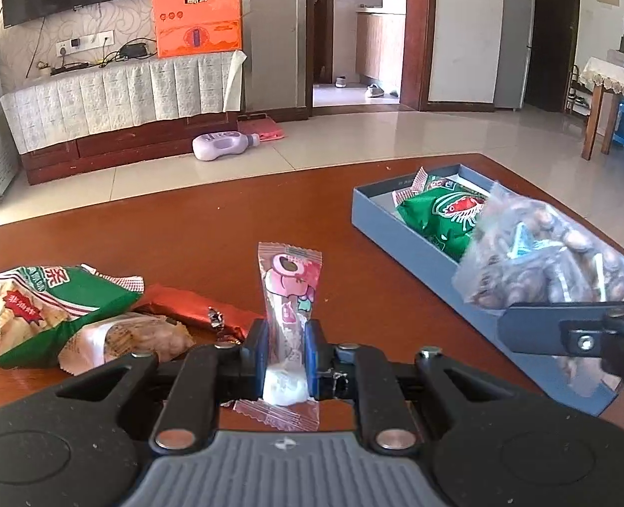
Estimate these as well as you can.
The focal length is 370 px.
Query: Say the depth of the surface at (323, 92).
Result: Maybe 10.2 feet.
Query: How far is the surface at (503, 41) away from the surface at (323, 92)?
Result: Somewhere around 5.7 feet.
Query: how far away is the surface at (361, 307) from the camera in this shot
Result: Roughly 0.9 feet from the viewpoint.
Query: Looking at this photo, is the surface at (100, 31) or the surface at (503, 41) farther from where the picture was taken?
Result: The surface at (503, 41) lies farther out.
